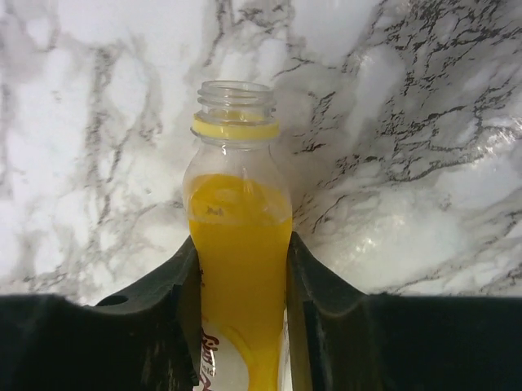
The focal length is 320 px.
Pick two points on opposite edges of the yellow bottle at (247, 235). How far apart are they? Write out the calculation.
Real span ≈ 3.7 cm
Opposite edges: (192, 239), (290, 233)
Apparent span = √((290 - 192)² + (239 - 233)²) = 98 px
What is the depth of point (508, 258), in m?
0.150
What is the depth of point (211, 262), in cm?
11.5
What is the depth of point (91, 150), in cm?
21.1
